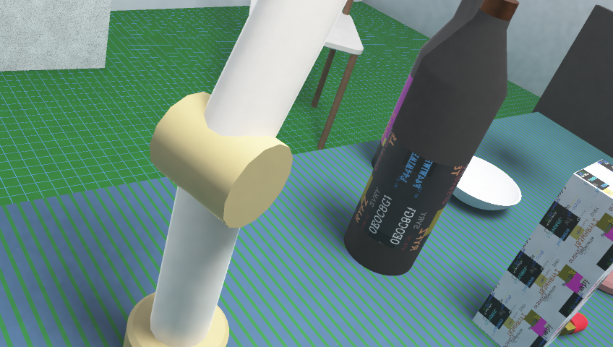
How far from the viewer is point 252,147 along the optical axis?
31.4cm

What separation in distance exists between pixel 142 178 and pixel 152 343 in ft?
4.60

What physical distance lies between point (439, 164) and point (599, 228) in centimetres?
15.0

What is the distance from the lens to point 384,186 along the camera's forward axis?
0.57 meters

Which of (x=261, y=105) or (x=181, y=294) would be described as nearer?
(x=261, y=105)

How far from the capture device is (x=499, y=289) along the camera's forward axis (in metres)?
0.56

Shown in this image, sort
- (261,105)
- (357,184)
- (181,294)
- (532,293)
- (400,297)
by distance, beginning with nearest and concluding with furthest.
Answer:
(261,105) → (181,294) → (532,293) → (400,297) → (357,184)

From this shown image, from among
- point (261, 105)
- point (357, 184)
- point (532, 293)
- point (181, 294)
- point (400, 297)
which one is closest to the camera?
point (261, 105)

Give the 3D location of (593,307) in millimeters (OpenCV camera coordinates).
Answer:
(361, 169, 679)

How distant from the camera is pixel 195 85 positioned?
2.38 meters

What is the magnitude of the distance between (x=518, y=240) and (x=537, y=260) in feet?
0.80

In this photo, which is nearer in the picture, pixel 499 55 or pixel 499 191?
pixel 499 55

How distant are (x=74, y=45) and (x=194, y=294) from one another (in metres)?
2.02

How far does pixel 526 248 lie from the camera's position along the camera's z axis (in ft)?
1.74

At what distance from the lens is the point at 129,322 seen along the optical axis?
0.42 meters

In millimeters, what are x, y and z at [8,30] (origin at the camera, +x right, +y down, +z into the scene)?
(-1072, -513, 1940)

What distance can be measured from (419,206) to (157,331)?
28.6cm

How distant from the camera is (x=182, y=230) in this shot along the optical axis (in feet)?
1.16

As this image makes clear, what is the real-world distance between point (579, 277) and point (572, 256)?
0.02m

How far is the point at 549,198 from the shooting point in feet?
2.93

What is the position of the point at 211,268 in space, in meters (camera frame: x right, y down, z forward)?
(-0.066, 0.066, 0.372)

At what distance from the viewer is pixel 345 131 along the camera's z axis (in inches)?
96.25

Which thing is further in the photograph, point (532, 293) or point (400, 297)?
point (400, 297)
